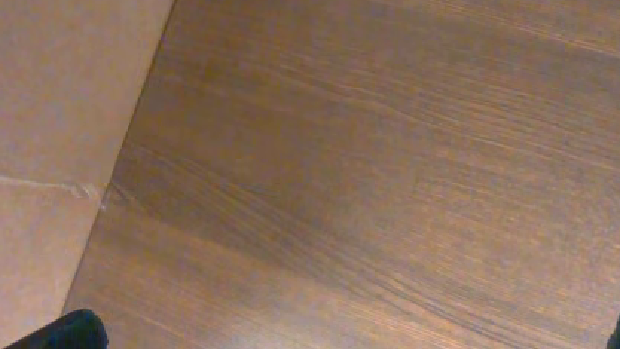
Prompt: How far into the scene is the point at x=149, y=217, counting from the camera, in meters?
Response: ~0.527 m

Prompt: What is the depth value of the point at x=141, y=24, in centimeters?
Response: ~51.7 cm

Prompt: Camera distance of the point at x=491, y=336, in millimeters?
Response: ~397 mm

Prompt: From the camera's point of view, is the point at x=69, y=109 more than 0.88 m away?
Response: no

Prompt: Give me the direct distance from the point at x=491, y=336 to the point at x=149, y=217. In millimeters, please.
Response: ~356 mm

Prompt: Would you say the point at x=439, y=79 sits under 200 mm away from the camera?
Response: no

